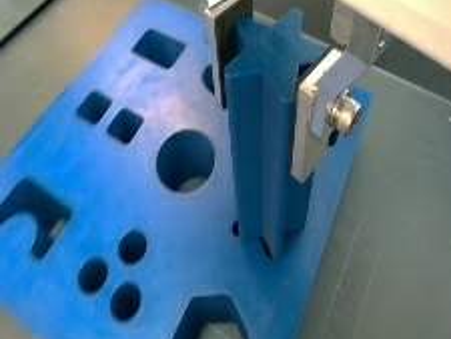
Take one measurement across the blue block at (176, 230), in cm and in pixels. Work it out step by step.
Actual size: about 22.6 cm
Edge pixels: (29, 133), (301, 314)
Size in the image = sqrt((301 - 29)^2 + (314 - 133)^2) = 327 px
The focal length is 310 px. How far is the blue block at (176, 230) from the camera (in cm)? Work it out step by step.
Distance from the camera = focal length * actual size / size in the image = 310 * 22.6 / 327 = 21.4 cm
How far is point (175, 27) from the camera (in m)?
0.29
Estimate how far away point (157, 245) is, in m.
0.20
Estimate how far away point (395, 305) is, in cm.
23.3
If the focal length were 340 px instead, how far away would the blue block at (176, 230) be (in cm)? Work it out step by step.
Distance from the camera = focal length * actual size / size in the image = 340 * 22.6 / 327 = 23.5 cm
